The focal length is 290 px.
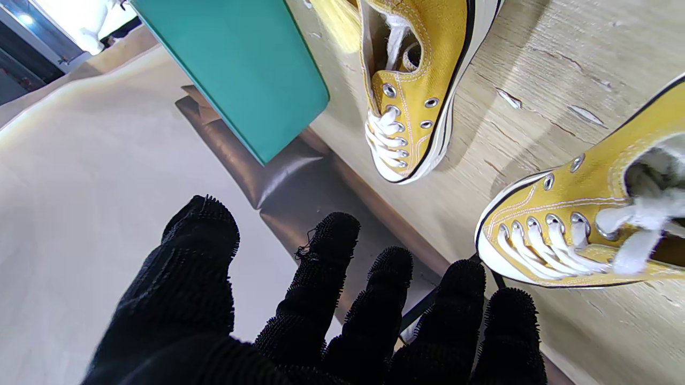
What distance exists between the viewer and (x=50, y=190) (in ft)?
2.30

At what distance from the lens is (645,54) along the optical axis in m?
0.12

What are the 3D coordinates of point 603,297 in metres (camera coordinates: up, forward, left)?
(-0.072, 0.224, -0.209)

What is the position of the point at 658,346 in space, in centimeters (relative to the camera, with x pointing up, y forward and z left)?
(-10.3, 20.7, -23.6)

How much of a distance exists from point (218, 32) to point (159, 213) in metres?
0.49

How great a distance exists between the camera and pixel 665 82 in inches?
4.53

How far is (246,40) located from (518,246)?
35.7 centimetres

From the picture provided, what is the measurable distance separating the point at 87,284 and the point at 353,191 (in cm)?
61.0

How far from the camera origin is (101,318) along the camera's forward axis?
601 mm

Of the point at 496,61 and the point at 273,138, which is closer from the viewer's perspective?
the point at 496,61

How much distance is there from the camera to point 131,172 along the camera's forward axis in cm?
71.0

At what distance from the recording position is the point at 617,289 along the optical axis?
0.21m

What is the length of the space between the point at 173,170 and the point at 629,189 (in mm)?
788

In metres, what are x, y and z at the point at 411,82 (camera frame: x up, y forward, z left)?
(0.072, 0.172, -0.045)

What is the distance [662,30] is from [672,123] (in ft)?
0.17

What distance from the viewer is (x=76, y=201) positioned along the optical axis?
0.69 metres

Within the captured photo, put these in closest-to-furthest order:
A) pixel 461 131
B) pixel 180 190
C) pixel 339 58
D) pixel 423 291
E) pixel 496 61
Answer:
pixel 496 61 → pixel 461 131 → pixel 339 58 → pixel 423 291 → pixel 180 190

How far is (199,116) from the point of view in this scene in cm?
75.2

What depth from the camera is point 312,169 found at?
2.232 feet

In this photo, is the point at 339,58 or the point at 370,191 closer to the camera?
the point at 339,58

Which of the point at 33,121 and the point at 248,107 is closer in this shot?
the point at 248,107

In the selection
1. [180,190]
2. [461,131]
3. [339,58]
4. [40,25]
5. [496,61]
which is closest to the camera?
[496,61]

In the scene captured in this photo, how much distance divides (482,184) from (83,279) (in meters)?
0.79
